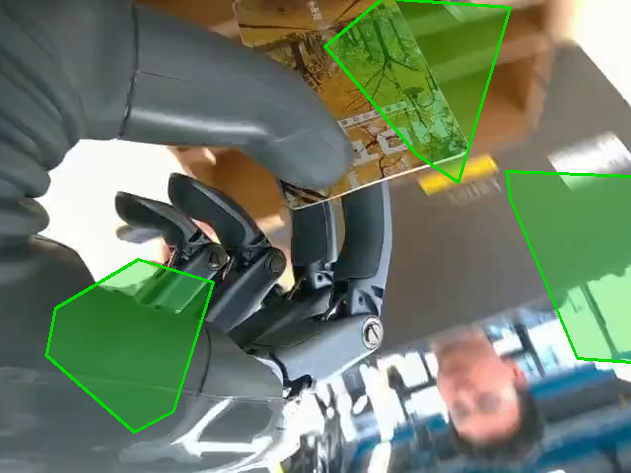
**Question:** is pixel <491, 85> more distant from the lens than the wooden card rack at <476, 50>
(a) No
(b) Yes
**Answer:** (b) Yes

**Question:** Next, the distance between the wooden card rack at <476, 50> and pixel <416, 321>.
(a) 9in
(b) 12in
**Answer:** (a) 9in

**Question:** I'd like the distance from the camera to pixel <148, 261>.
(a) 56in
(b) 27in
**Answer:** (b) 27in

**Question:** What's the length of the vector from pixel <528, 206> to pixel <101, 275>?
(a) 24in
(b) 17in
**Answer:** (a) 24in

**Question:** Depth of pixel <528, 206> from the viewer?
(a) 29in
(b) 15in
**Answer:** (b) 15in

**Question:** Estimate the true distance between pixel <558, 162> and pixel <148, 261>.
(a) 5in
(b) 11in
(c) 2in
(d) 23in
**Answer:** (d) 23in

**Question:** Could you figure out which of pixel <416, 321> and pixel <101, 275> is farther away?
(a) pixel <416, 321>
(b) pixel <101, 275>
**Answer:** (b) pixel <101, 275>

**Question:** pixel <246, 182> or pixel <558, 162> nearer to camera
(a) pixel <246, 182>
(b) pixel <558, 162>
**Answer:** (a) pixel <246, 182>

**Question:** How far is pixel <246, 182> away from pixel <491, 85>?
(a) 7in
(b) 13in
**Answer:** (a) 7in

